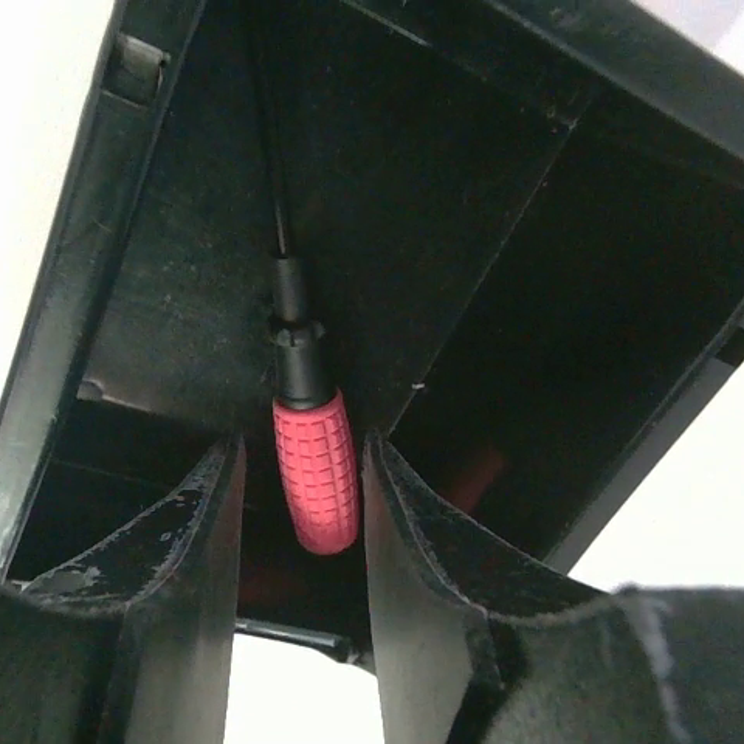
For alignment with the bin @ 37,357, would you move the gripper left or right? left
